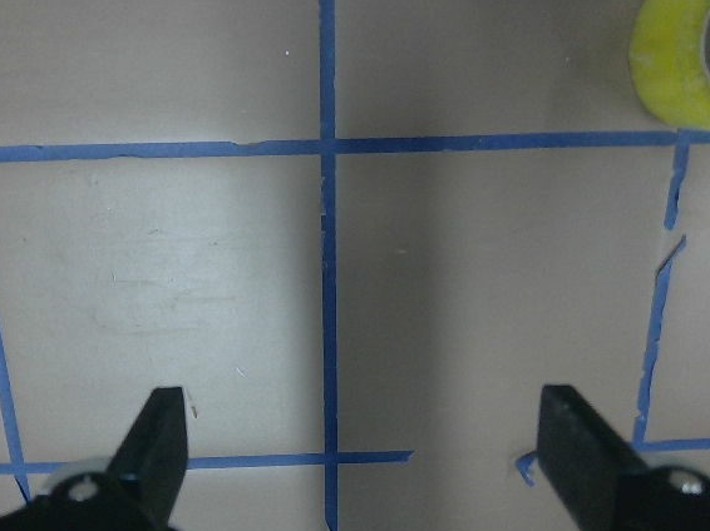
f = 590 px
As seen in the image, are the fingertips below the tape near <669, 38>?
Yes

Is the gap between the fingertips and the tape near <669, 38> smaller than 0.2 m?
No

